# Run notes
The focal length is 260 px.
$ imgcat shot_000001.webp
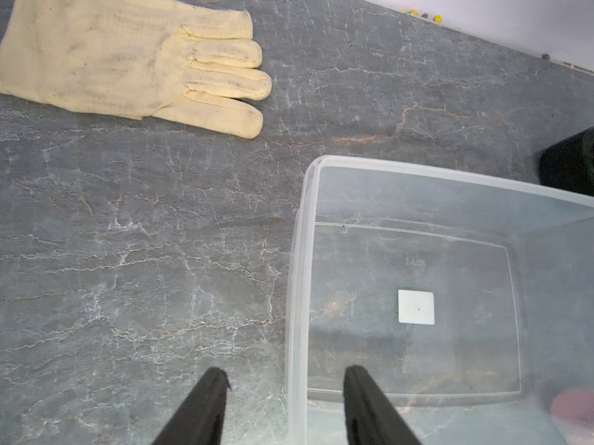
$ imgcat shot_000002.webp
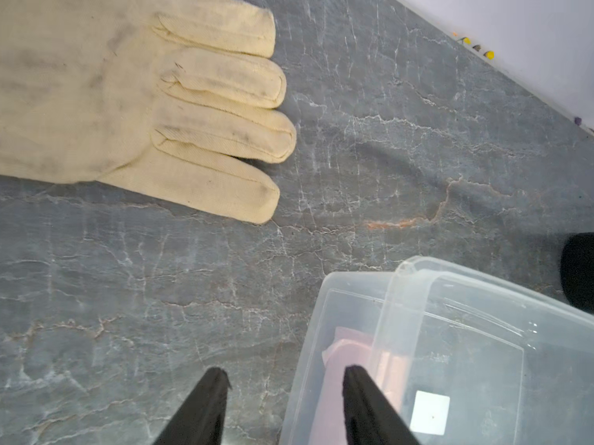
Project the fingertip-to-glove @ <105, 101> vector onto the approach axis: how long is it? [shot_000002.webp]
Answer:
Roughly 97 millimeters.
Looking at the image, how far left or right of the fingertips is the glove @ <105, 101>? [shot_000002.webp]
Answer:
Left 96 millimeters.
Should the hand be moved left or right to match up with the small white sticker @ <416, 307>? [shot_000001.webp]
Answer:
Right.
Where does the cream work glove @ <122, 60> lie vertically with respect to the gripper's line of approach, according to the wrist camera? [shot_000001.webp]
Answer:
Up 112 millimeters.
